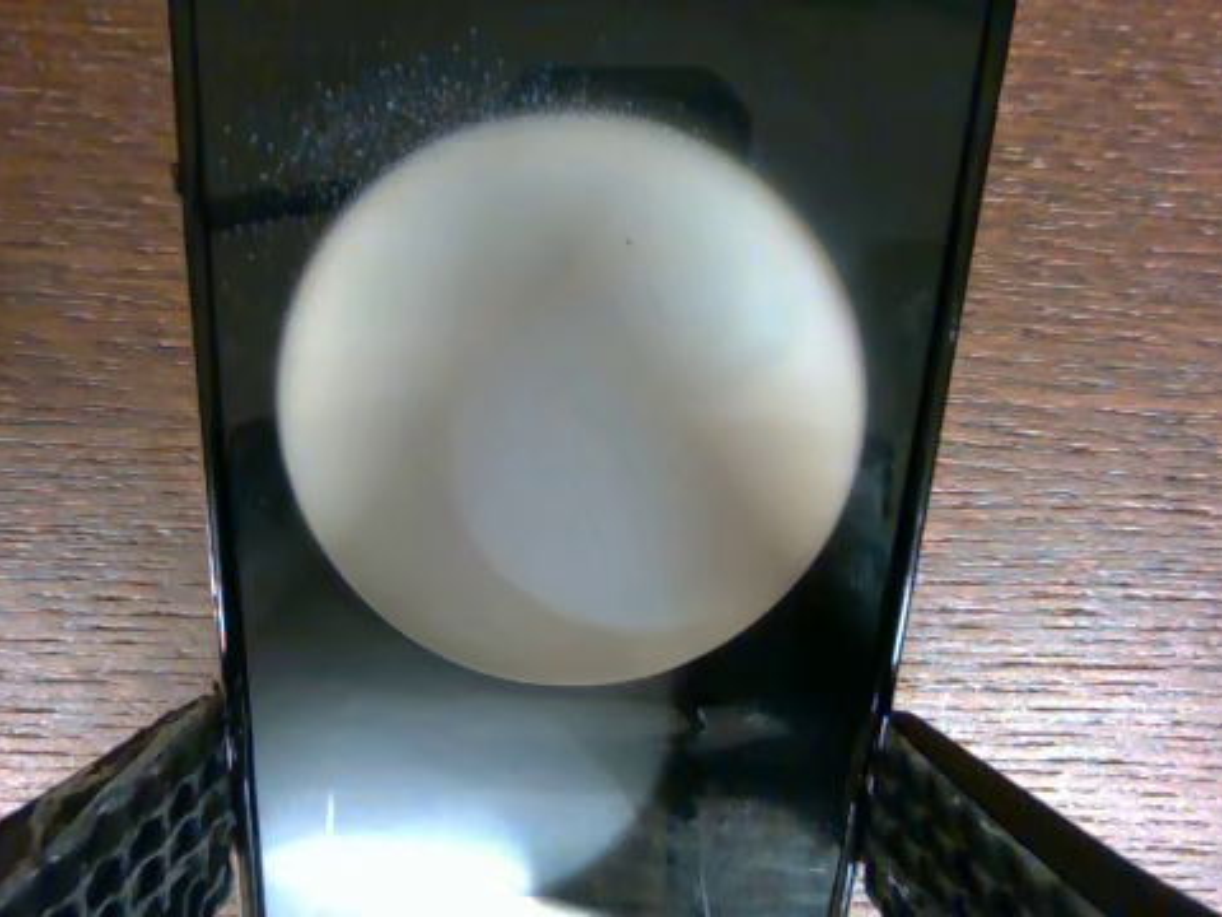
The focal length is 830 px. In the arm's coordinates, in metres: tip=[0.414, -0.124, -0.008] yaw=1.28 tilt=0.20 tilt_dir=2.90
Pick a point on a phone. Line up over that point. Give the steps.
Phone: pixel (449, 788)
Spot straight below the gripper: (558, 753)
Gap right in the picture ≈ -0.012 m
Gap up in the picture ≈ -0.002 m
Picture right, in the arm's axes = (cos(yaw), sin(yaw)) = (cos(1.28), sin(1.28)) = (0.287, 0.958)
Picture up, in the arm's axes = (-sin(yaw), cos(yaw)) = (-0.958, 0.287)
Move = gap right × picture right + gap up × picture up = -0.012 × (0.287, 0.958) + (-0.002) × (-0.958, 0.287) = (-0.002, -0.012) m
Goal = tip + move = (0.414, -0.124) + (-0.002, -0.012) = (0.412, -0.136) m
Distance to move = √((-0.002)² + (-0.012)²) = 0.012 m
Lined up before moving (within 0.02 m)? 0.012 < 0.02, so yes
